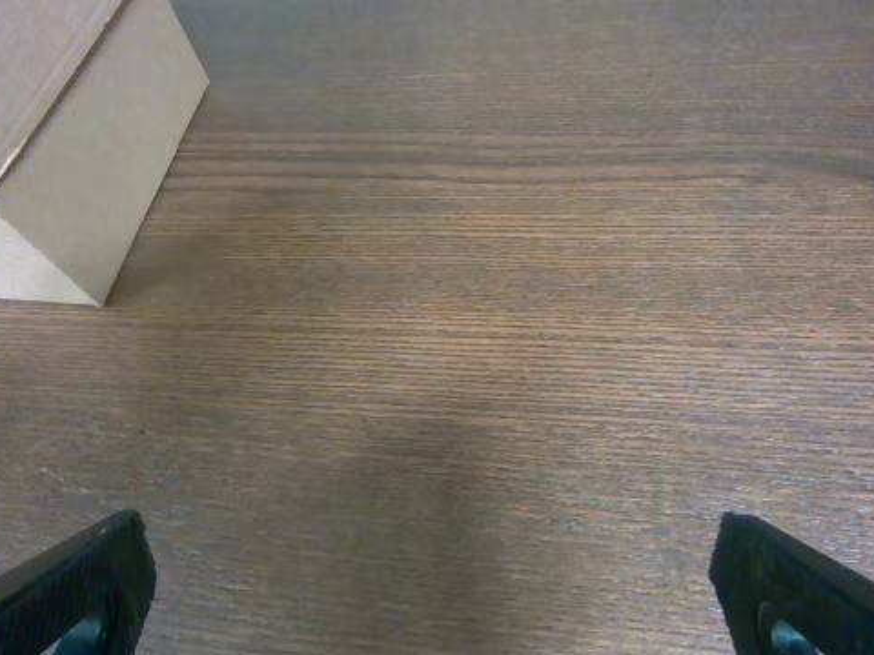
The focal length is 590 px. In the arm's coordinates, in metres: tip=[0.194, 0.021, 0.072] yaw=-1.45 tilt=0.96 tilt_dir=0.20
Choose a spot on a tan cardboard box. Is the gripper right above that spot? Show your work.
Tan cardboard box: pixel (31, 97)
Going straight down, the gripper lands at: (467, 596)
Offset right in the picture ≈ -0.136 m
Offset up in the picture ≈ 0.140 m
Picture right, in the arm's axes = (cos(yaw), sin(yaw)) = (cos(-1.45), sin(-1.45)) = (0.121, -0.993)
Picture up, in the arm's axes = (-sin(yaw), cos(yaw)) = (0.993, 0.121)
Move = offset right × picture right + offset up × picture up = -0.136 × (0.121, -0.993) + 0.140 × (0.993, 0.121) = (0.123, 0.152) m
New position = tip + move = (0.194, 0.021) + (0.123, 0.152) = (0.317, 0.173) m
Distance to move = √(0.123² + 0.152²) = 0.196 m
Lined up (within 0.02 m)? 0.196 ≥ 0.02, so no
